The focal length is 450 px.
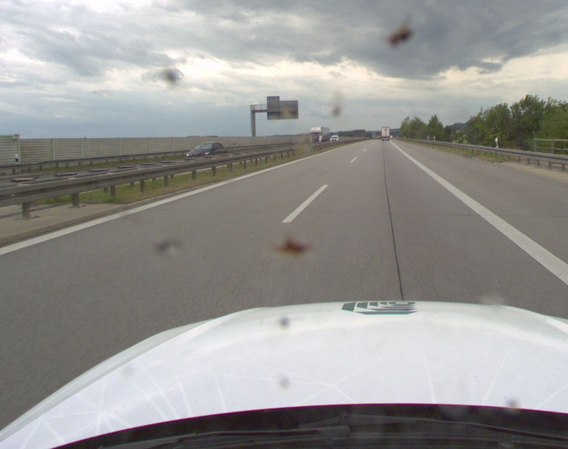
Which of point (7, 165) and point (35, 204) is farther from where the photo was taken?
point (7, 165)

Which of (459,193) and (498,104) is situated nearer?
(459,193)

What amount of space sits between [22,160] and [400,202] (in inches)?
1214

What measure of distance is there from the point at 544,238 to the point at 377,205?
12.5 feet

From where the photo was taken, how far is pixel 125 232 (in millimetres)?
7960

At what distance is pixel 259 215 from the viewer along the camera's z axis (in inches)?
353

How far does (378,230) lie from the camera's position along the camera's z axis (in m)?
7.02

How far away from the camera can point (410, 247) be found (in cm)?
596

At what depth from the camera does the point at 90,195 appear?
40.3ft

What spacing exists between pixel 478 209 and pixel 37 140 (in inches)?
1311

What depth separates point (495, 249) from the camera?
5601 mm

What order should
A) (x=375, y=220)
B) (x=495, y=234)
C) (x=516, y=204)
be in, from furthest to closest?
(x=516, y=204)
(x=375, y=220)
(x=495, y=234)

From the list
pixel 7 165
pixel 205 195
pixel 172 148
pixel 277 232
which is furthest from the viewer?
pixel 172 148

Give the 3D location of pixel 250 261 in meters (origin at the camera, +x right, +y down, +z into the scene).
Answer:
(-0.35, 0.41, 5.83)

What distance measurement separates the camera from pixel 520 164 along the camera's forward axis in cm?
1884

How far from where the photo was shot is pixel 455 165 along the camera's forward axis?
2076 centimetres

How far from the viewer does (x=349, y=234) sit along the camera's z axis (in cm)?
699

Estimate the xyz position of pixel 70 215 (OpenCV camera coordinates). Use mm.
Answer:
(-3794, -247, 9319)

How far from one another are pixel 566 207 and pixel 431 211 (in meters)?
2.82

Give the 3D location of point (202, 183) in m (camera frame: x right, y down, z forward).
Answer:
(-2.48, -1.37, 15.18)

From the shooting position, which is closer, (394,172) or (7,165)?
(394,172)

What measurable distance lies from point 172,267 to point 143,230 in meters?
2.43

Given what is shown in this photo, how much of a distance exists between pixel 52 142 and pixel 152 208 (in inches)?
1131
